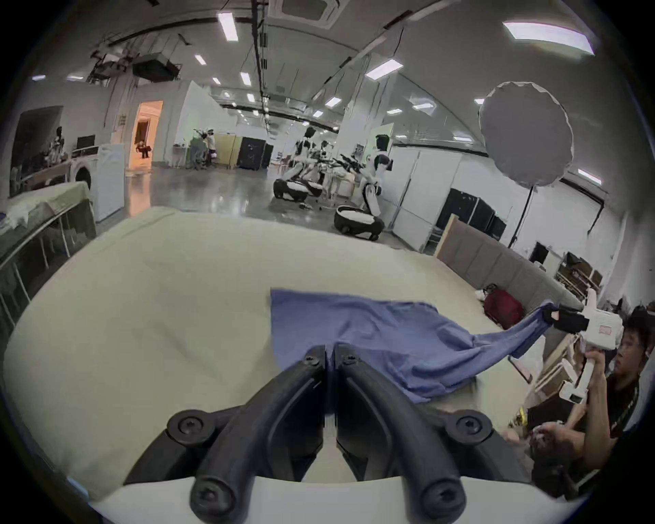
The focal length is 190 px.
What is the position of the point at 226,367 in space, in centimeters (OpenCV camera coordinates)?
(-17.6, 18.1, 27.4)

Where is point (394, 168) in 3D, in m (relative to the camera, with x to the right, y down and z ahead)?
(1.409, -1.994, 3.654)

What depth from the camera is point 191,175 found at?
3.962 metres

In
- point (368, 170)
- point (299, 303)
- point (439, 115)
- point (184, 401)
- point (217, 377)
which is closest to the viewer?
point (184, 401)

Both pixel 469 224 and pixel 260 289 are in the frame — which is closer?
pixel 260 289

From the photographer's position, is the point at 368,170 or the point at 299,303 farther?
the point at 368,170

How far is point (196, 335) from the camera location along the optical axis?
302 millimetres

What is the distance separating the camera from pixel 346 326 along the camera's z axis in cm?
45.7

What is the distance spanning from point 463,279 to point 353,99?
615.7 centimetres

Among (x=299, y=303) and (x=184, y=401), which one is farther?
(x=299, y=303)

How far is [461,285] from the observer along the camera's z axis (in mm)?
1002

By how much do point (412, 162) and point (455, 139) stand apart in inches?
249.45

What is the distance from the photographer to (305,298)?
51.6cm

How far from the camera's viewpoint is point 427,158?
2790 millimetres

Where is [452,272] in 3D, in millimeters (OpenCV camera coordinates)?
(872, 68, 1172)

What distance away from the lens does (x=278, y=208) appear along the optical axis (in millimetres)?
3071

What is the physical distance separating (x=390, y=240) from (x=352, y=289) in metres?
2.757

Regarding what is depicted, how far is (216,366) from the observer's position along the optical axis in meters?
0.268

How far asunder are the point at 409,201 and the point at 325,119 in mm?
6341

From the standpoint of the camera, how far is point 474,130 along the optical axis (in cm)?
529.5

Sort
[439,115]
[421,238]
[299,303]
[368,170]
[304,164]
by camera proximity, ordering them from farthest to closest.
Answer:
1. [439,115]
2. [304,164]
3. [421,238]
4. [368,170]
5. [299,303]

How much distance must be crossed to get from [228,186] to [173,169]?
2907 mm

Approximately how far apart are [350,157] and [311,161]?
1.461 metres
